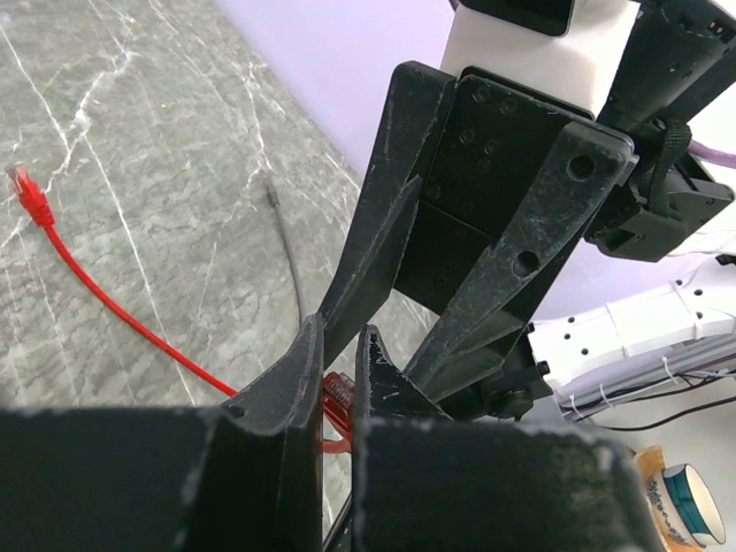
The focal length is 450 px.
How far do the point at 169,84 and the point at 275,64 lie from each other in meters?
0.255

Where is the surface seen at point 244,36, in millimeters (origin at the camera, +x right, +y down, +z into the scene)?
(-197, -392, 720)

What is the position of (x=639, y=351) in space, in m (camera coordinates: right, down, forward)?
(0.264, 0.070, 0.431)

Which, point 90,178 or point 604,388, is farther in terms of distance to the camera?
point 604,388

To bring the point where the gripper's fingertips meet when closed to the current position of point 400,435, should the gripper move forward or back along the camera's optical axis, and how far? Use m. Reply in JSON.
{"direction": "back", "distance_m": 0.116}

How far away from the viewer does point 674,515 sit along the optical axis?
669mm

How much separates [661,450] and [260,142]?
84.7 cm

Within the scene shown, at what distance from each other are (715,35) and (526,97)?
3.78 inches

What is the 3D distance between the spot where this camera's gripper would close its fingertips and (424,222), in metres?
0.060

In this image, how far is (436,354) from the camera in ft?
0.473

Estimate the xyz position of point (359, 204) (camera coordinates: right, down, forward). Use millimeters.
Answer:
(-3, -27, 161)

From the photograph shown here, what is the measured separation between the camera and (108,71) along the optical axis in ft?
1.571

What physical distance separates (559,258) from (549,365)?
33.6 centimetres

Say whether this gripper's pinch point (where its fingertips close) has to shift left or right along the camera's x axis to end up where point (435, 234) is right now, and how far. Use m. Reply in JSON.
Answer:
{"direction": "right", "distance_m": 0.034}

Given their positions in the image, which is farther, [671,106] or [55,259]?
[55,259]

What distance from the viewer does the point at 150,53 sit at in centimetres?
54.1

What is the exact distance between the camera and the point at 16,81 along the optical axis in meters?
0.398

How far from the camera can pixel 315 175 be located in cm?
65.0

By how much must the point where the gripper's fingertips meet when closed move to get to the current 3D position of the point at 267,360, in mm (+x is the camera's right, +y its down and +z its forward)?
(-88, 60, 277)

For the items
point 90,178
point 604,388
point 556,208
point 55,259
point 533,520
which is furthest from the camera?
point 604,388

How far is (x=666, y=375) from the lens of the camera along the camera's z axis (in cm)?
69.6

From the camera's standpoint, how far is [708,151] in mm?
274

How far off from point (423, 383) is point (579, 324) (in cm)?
36.8

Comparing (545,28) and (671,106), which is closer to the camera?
(545,28)

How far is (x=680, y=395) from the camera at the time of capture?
0.760m

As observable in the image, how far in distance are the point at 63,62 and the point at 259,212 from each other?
0.784 feet

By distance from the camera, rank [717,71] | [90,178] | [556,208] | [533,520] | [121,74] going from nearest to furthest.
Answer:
[533,520] < [556,208] < [717,71] < [90,178] < [121,74]
